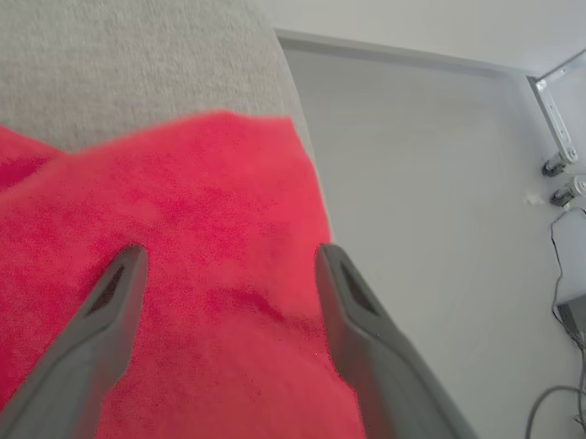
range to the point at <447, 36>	0.84 m
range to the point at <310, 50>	0.80 m
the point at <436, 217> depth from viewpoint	0.81 m
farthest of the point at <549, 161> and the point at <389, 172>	The point at <549, 161>
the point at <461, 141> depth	0.92 m
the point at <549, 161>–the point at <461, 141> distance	0.25 m
